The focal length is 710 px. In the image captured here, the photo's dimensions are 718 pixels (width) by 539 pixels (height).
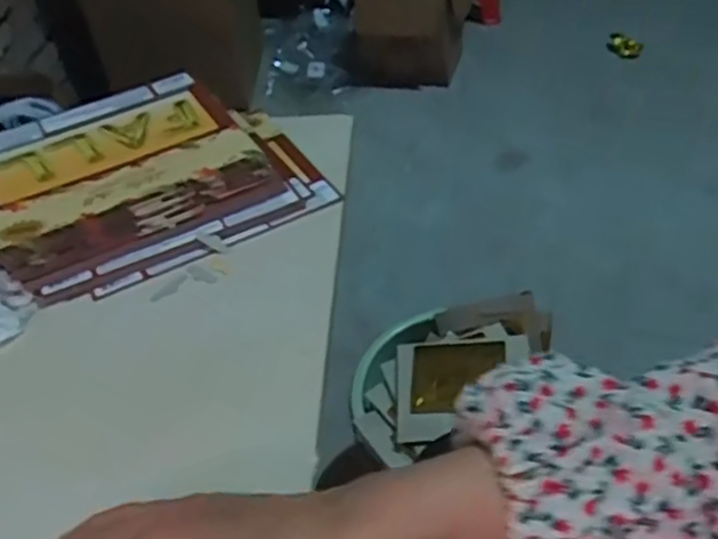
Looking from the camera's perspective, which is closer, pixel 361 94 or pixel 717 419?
pixel 717 419

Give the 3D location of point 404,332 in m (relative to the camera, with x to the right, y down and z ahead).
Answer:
(0.074, 0.102, 1.139)

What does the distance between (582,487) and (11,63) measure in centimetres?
189.9

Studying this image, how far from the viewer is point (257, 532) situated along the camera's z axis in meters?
0.278

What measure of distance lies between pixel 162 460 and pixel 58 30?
1.798m

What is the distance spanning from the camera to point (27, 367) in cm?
45.9

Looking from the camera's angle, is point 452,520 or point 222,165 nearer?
point 452,520

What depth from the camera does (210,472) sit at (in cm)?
43.0

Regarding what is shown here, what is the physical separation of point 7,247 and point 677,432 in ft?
1.380

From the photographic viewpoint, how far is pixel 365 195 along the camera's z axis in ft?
6.041

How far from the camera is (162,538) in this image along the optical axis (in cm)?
26.5

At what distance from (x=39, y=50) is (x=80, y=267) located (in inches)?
65.34

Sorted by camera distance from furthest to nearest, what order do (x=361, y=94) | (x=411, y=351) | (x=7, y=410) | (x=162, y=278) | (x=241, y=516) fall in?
(x=361, y=94), (x=411, y=351), (x=162, y=278), (x=7, y=410), (x=241, y=516)

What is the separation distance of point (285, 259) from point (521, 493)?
25.7 centimetres

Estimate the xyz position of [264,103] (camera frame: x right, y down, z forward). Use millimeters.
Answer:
(-276, -486, 2090)

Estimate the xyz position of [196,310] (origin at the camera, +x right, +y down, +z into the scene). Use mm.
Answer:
(-110, 28, 489)

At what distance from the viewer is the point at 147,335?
0.486 m

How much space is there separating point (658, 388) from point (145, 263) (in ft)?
1.145

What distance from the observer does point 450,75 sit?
2111mm

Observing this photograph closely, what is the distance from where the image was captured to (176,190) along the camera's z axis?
51.2 centimetres

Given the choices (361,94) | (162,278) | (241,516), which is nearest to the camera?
(241,516)

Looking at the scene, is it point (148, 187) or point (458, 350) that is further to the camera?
point (458, 350)

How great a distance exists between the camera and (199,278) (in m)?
0.497
